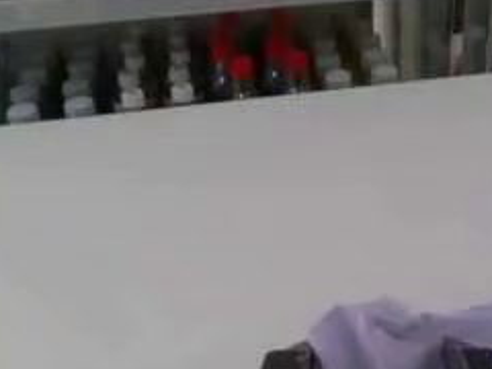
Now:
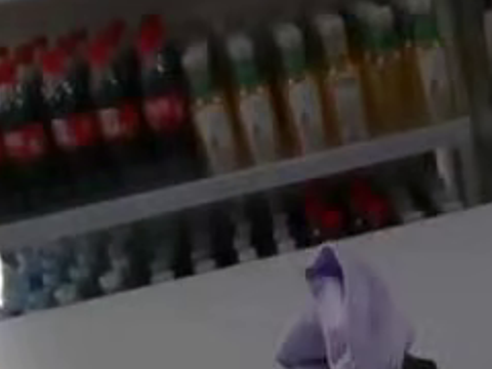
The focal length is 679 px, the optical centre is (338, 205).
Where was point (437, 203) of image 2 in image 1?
[369, 65]
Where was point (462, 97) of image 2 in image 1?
out of view
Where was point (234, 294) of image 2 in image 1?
[62, 175]
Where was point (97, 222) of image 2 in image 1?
out of view
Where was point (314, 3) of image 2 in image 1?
out of view
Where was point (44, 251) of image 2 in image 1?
out of view
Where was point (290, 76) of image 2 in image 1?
out of view
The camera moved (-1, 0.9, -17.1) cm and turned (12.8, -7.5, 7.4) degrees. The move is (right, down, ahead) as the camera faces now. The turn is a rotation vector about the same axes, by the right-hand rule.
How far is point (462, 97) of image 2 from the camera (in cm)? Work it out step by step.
Match in image 1: out of view, so can't triangulate
Depth by eye ≈ 109.8 cm
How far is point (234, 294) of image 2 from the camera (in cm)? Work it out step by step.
Match in image 1: (62, 175)
Lens distortion: small
Corrected for the turn = (62, 175) rotated by (-12.8, 7.5, -7.4) degrees = (165, 356)
Disparity in x = 165 - 234 = -69 px
Pixels from centre = 165 - 338 = -173 px
Depth = (focal length * move right - pixels from centre * move ahead) / disparity = (679 * (-1) - (-173) * (-17.1)) / (-69) = (-679 - 2958.3) / (-69) = -3637.3 / (-69) = 52.7 cm
